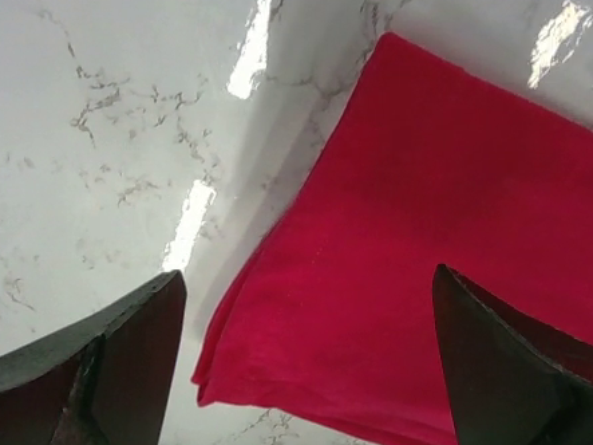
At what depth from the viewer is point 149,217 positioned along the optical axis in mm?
190

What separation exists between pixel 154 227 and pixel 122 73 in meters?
0.058

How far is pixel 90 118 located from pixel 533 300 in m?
0.156

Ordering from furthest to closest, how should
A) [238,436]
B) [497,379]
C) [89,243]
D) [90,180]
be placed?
[238,436]
[89,243]
[90,180]
[497,379]

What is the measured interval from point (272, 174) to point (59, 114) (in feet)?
0.234

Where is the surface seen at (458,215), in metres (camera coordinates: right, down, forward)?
(0.049, -0.002, 0.157)

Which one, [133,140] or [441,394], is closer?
[133,140]

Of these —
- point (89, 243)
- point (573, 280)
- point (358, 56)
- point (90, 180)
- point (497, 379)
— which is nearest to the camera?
point (497, 379)

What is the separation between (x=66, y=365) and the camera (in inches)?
3.29

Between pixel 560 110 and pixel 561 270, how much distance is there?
0.054m

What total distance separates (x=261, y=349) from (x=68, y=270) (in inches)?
3.41

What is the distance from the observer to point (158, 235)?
0.194 meters

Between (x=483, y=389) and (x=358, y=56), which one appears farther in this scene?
(x=358, y=56)

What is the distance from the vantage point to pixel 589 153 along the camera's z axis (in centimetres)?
13.8

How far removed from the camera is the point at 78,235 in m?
0.203

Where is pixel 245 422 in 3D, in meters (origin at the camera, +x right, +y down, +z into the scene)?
(-0.025, 0.100, 0.264)

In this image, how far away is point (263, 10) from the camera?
0.135 meters

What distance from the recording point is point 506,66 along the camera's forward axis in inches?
5.16

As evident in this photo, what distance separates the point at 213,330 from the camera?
202mm

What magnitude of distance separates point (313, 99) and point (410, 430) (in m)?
0.147

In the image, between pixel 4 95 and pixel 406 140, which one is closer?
pixel 406 140

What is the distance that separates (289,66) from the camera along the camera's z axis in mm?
143

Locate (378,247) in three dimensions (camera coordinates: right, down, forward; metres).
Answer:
(0.026, 0.008, 0.169)
